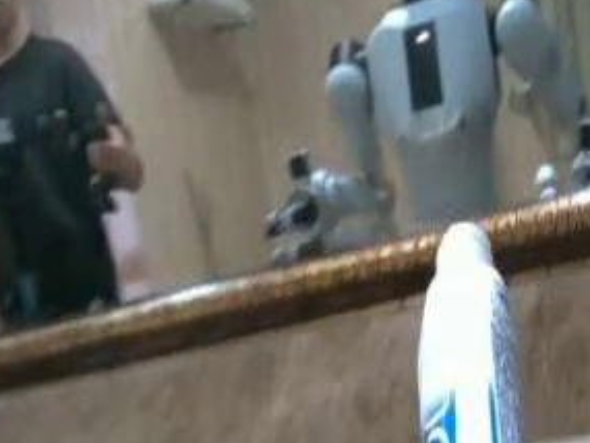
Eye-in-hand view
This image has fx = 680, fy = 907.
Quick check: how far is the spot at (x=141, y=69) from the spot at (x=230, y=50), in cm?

roughly 67.1 centimeters

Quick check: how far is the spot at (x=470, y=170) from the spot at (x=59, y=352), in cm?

roughly 93.4 centimeters

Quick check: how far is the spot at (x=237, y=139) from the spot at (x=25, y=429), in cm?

roughly 245.7 centimeters

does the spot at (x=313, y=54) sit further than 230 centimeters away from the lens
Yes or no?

yes

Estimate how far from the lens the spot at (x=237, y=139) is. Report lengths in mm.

The spot at (x=237, y=139) sits about 3270 millimeters away.

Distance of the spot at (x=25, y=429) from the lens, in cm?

Looks like 85.7 centimeters.

